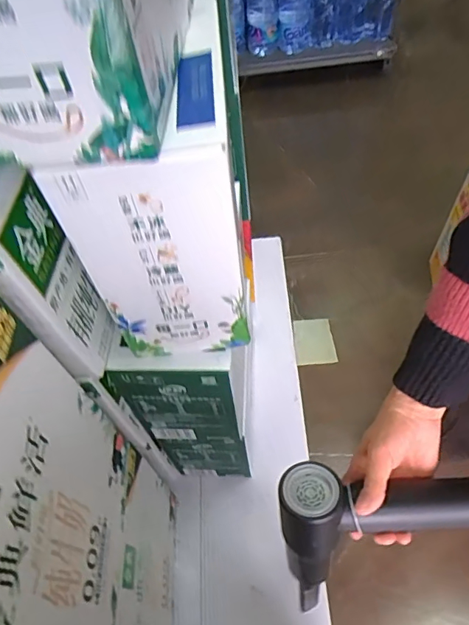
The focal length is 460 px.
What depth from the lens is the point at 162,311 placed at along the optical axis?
0.410m

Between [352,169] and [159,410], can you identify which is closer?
[159,410]

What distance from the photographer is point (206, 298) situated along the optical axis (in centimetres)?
39.8

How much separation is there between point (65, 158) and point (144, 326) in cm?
19.0

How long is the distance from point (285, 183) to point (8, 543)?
1.527m

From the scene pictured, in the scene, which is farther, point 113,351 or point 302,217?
point 302,217

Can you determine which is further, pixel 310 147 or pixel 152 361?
pixel 310 147

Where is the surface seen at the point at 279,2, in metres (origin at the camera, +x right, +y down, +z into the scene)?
(0.132, -0.920, 1.377)

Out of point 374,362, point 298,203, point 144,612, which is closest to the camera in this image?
point 144,612

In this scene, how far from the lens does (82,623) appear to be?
0.387 meters

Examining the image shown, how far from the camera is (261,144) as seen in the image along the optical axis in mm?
1525

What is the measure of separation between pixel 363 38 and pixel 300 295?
2.912 feet

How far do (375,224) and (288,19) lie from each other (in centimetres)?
68.0

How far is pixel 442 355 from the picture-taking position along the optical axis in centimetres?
40.7

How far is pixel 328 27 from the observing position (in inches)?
56.20

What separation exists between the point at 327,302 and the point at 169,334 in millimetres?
846

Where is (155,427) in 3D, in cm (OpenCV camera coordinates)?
(-10.3, 15.0, 60.7)

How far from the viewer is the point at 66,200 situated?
0.299m

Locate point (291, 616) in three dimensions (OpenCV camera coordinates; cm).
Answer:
(8.8, 46.6, 71.1)

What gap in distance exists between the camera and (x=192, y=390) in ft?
1.651

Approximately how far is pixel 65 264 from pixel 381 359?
81.0 centimetres

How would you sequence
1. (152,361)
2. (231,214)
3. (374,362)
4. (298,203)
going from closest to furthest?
(231,214)
(152,361)
(374,362)
(298,203)

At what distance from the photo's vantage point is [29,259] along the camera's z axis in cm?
35.2
